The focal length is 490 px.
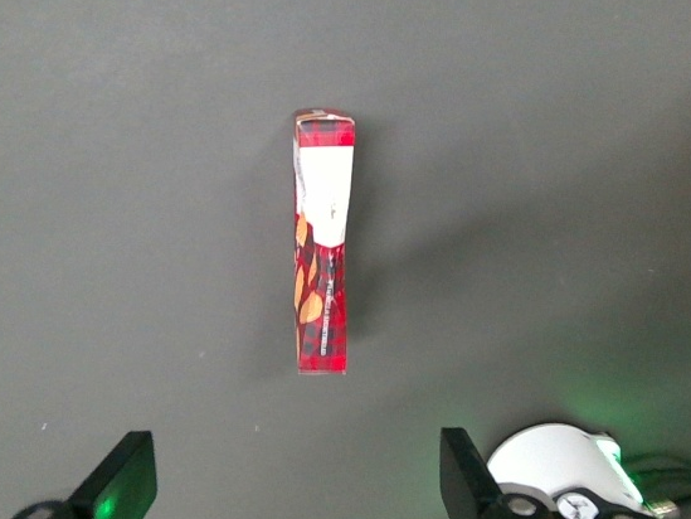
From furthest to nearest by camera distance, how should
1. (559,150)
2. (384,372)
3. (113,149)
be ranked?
(384,372)
(559,150)
(113,149)

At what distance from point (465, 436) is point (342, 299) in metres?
0.255

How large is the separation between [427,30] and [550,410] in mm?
438

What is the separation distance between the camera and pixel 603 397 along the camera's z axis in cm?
57.7

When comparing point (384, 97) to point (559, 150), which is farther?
point (559, 150)

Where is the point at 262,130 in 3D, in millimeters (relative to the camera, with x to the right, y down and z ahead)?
(-75, -116, 440)

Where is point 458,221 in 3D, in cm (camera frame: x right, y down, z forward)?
(11.1, -3.7, 48.6)

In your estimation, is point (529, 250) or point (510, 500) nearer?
point (510, 500)

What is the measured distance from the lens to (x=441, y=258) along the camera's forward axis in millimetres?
498

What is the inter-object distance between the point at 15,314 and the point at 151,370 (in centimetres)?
14.4

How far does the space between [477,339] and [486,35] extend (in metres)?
0.299

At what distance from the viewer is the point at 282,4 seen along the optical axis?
1.339 feet

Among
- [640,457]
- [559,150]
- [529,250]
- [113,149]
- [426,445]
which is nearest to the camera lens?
[113,149]

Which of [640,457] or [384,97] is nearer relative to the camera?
[384,97]

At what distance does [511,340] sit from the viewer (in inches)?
21.20

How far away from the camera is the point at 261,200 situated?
461 millimetres

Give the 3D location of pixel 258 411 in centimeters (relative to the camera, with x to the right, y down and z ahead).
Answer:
(-9.8, 17.1, 53.9)

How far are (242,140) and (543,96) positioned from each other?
276 millimetres

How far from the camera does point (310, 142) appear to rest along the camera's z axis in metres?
0.346

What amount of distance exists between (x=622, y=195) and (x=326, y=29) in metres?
0.328

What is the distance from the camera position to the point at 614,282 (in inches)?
20.70

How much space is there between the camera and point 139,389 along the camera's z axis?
517 millimetres

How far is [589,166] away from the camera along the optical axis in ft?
1.575
